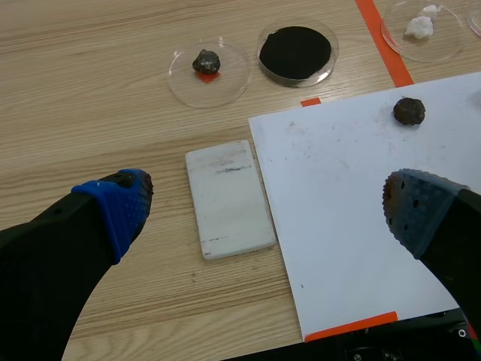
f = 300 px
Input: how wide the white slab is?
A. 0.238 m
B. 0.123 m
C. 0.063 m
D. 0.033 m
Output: C
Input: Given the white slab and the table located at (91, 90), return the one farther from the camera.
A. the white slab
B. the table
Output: B
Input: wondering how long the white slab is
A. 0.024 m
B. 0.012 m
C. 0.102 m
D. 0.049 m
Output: C
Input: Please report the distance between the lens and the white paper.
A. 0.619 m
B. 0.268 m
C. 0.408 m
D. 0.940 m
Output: B
